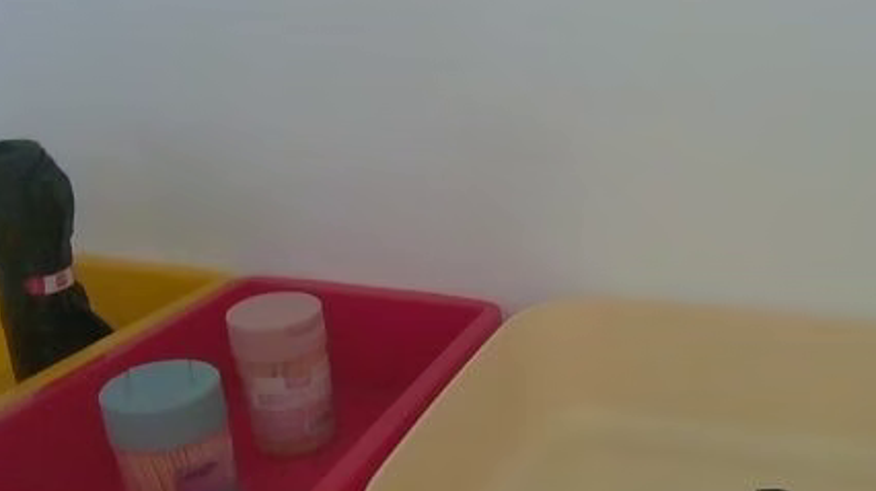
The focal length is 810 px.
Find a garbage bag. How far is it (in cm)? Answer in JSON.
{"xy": [15, 190], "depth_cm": 41.2}
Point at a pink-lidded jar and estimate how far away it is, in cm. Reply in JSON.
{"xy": [274, 329], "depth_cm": 40.8}
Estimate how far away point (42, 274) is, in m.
0.44
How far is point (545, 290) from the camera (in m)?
0.47
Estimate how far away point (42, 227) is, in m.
0.43
